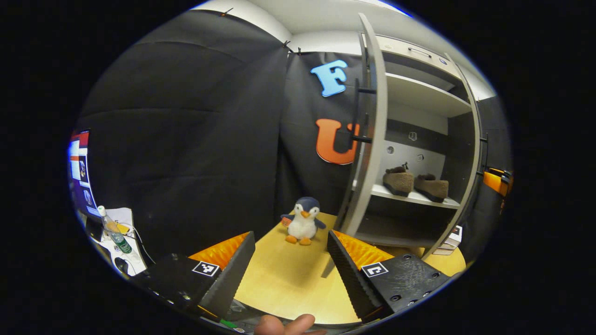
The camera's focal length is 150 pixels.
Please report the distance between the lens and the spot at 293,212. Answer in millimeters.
859
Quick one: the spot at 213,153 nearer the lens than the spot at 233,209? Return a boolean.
True
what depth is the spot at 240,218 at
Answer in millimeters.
847
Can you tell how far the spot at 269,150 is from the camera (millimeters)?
970
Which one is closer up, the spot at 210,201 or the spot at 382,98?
spot at 382,98
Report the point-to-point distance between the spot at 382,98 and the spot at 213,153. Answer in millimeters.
717
